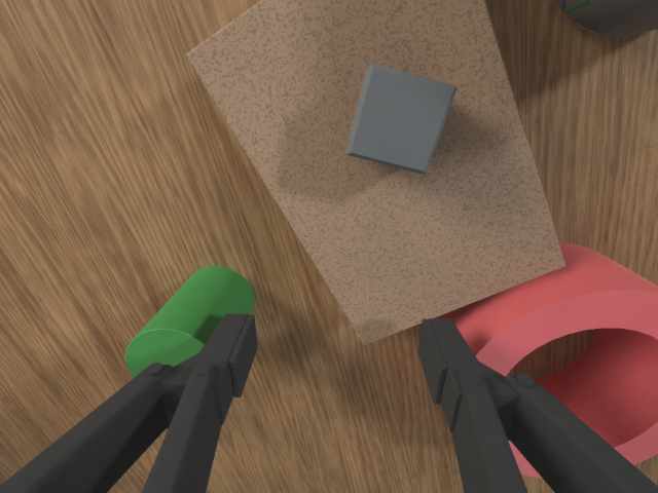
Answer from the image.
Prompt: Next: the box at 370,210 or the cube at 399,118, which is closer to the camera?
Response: Of the two, the box at 370,210 and the cube at 399,118, the one nearest the camera is the cube.

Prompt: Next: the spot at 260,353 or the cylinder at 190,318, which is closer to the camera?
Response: Of the two, the spot at 260,353 and the cylinder at 190,318, the one nearest the camera is the cylinder at 190,318.

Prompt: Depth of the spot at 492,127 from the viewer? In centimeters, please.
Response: Looking through the camera, the spot at 492,127 is about 11.7 centimeters away.

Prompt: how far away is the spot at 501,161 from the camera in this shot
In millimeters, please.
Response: The distance from the camera to the spot at 501,161 is 121 millimeters.

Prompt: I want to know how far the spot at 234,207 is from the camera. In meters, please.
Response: The distance between the lens and the spot at 234,207 is 0.168 meters.

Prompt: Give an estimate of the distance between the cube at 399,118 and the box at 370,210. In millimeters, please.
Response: Between the cube at 399,118 and the box at 370,210, the distance is 43 millimeters.

